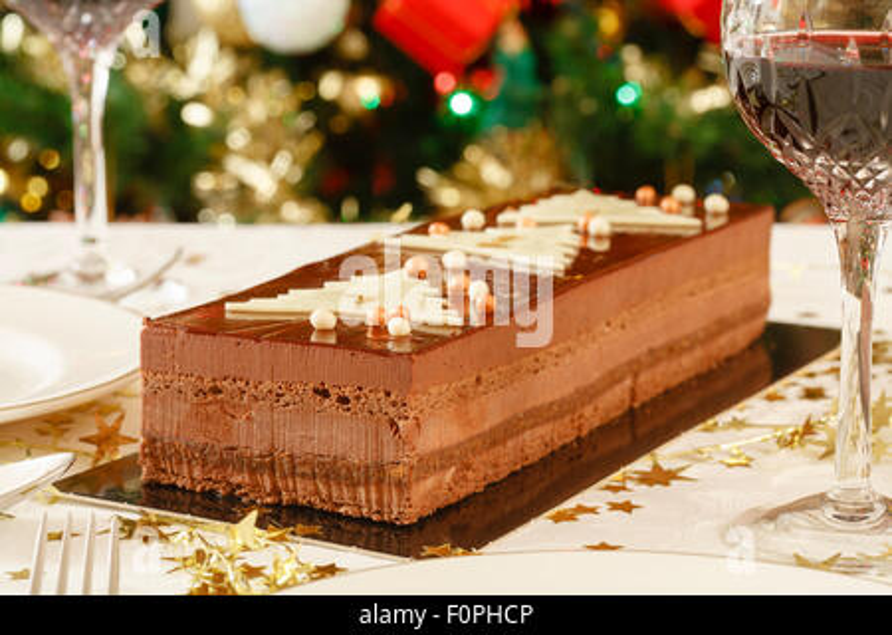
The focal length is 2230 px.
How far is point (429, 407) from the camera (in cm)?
77.4
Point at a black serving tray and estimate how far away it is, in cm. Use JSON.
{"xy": [508, 491], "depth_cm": 80.6}
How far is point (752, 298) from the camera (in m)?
1.036
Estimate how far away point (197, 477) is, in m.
0.796
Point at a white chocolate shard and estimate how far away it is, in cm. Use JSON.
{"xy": [357, 300], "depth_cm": 81.6}
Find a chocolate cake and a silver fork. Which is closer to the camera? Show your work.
Chocolate cake: at (450, 352), depth ≈ 77.7 cm
Silver fork: at (68, 556), depth ≈ 66.5 cm
Depths: 66.5 < 77.7
Closer to the camera: silver fork
